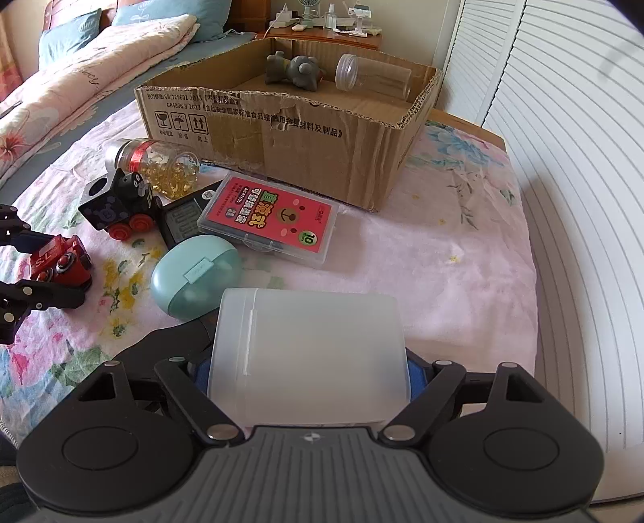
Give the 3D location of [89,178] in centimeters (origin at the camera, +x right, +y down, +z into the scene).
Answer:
(-24.4, -10.7, 24.6)

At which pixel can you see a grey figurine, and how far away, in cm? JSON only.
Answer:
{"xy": [296, 71], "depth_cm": 31.2}

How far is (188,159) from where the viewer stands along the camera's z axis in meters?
0.211

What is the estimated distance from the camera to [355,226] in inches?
8.50

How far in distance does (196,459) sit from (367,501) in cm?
3.3

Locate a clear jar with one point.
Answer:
(372, 77)

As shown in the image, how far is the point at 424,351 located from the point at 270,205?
13.7cm

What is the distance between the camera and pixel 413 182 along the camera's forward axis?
25.5 centimetres

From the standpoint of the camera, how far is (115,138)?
0.950 feet

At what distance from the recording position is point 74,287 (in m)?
0.158

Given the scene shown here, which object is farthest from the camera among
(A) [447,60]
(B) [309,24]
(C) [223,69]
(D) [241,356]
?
(A) [447,60]

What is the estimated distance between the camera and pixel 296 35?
2.747ft

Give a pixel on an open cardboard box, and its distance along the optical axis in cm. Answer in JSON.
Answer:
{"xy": [282, 133], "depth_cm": 19.5}

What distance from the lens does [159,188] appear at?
0.207 m

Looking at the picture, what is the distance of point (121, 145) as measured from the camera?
0.208 m

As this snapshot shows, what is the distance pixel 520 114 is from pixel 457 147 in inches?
12.41

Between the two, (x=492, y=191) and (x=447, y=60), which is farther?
(x=447, y=60)

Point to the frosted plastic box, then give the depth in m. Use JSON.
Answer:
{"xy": [308, 354], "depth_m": 0.111}

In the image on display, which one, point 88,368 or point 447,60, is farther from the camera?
point 447,60

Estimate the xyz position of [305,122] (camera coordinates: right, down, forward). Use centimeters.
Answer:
(-0.6, -10.2, 18.1)

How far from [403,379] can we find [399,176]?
0.675 feet
